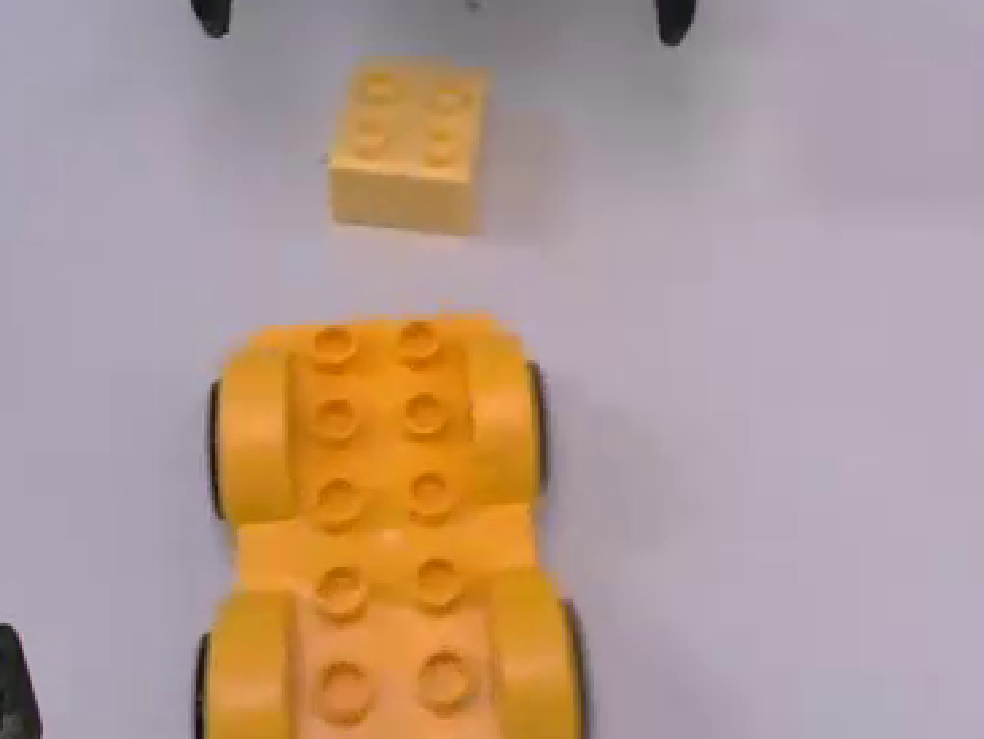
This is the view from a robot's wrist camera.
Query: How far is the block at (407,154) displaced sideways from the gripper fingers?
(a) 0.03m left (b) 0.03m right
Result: (a) 0.03m left
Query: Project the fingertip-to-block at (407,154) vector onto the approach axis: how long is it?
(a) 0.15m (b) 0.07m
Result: (a) 0.15m
